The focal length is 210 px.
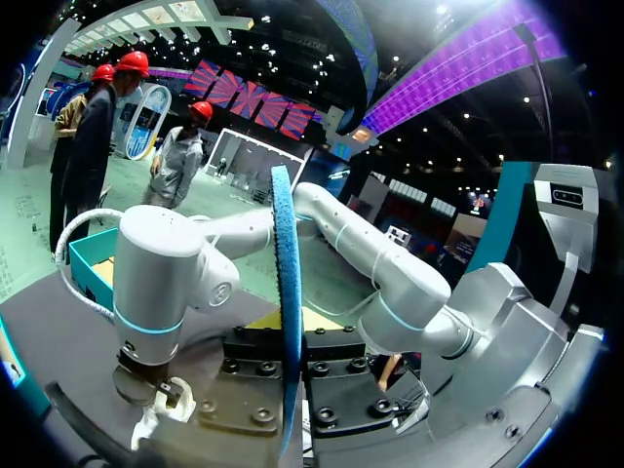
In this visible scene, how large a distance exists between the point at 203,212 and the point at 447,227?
6.394 metres

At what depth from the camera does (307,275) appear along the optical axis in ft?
11.578

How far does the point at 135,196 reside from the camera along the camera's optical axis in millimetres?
2733

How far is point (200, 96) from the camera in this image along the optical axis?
5.161 metres

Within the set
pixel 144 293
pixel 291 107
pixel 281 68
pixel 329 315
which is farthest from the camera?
pixel 291 107

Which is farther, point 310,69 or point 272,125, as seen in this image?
point 272,125

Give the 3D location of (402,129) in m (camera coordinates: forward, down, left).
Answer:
(4.976, -3.042, -2.868)

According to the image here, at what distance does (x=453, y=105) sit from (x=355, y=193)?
158.68 inches

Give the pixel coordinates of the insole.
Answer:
[284, 274]

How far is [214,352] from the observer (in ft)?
1.772

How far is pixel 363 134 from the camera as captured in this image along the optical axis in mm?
5945

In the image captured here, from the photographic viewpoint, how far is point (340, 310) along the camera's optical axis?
2.843 metres

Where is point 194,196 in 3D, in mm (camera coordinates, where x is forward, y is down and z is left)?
(4395, -884, 2614)

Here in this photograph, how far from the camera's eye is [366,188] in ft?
19.801

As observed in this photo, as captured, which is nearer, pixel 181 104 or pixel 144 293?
pixel 144 293

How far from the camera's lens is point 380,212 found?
19.703ft

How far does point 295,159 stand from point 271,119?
1.638 meters

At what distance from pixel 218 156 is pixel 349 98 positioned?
4.665 meters
